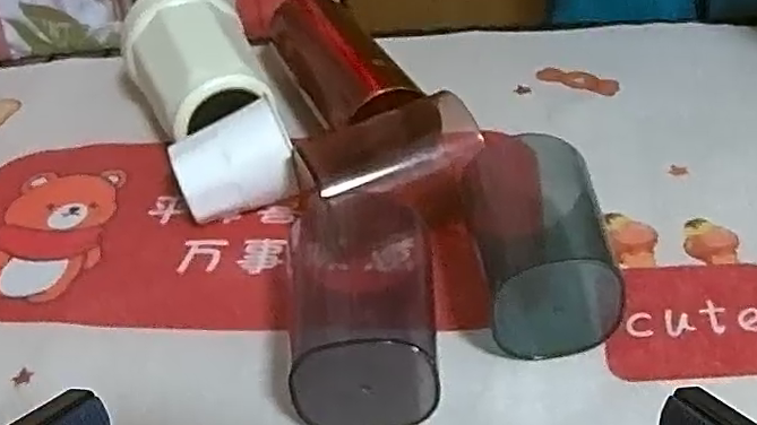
1. How broad is the small white cup near (232, 167)?
about 6.7 cm
2. So how far away from us is the small white cup near (232, 167) in this picture?
about 46.5 cm
